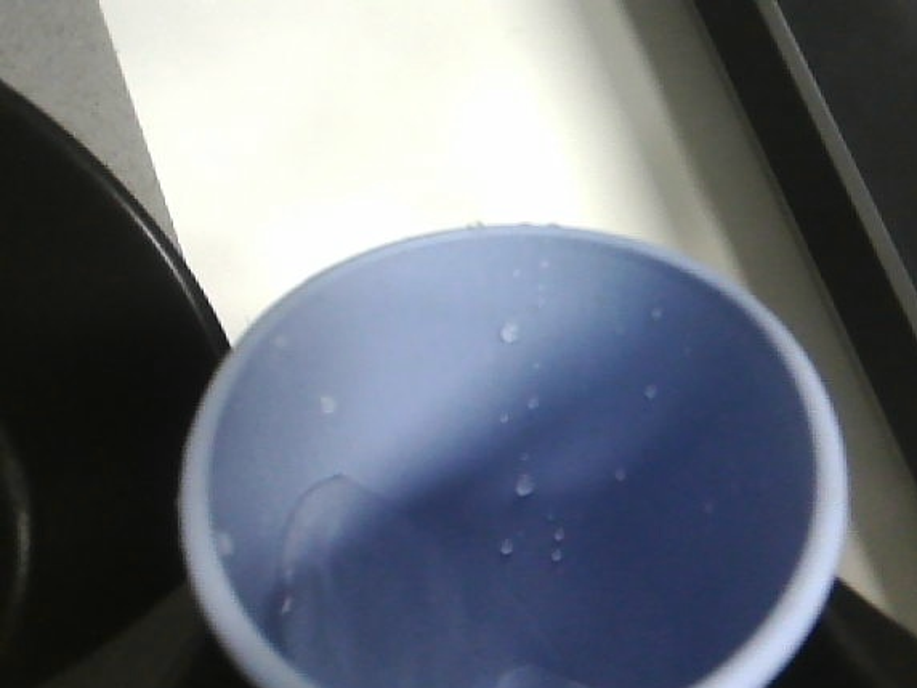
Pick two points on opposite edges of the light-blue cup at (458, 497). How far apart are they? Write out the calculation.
Actual span ≈ 7.3 cm
Opposite edges: (181, 497), (845, 497)
Apparent span = 845 − 181 = 664 px
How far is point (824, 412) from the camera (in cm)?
9.2
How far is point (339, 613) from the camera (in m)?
0.129
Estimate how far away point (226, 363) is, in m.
0.103
